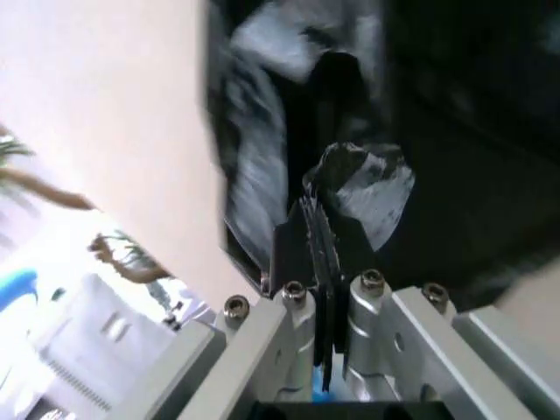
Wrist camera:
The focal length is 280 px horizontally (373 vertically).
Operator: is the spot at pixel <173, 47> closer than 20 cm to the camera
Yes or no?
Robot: No.
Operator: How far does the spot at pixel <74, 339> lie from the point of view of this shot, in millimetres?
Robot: 999
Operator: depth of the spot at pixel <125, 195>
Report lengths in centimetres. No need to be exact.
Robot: 61
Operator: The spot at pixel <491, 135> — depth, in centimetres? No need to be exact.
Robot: 27
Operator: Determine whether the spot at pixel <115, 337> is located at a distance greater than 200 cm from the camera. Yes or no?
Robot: No.
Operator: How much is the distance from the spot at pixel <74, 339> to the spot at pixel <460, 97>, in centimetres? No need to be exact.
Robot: 123
